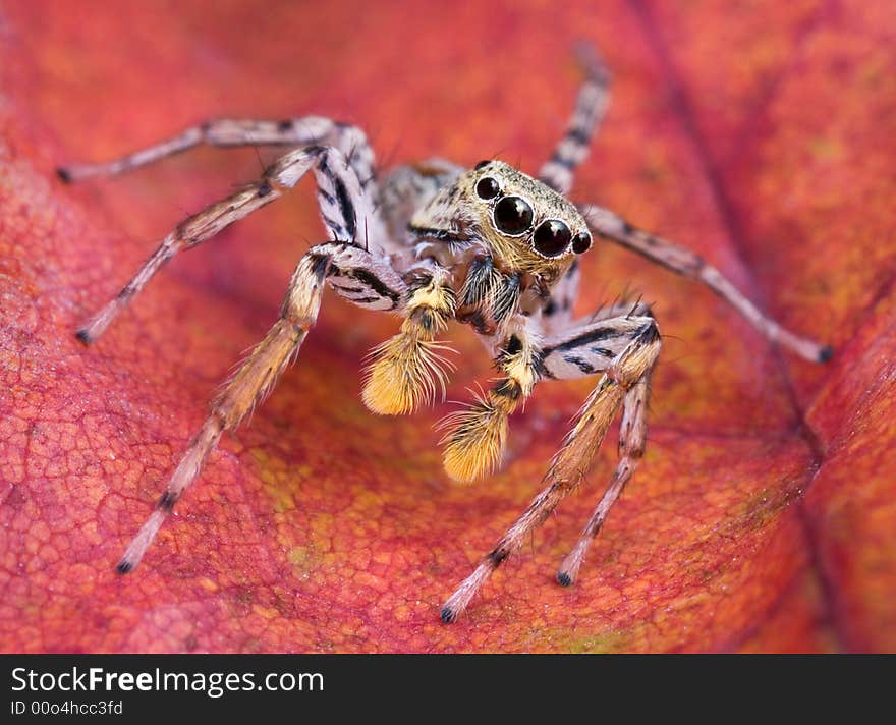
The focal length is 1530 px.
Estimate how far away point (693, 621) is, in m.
0.019
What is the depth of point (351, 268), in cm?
2.3
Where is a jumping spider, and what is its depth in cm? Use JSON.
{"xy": [432, 282], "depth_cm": 2.3}
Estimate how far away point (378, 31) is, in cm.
2.6
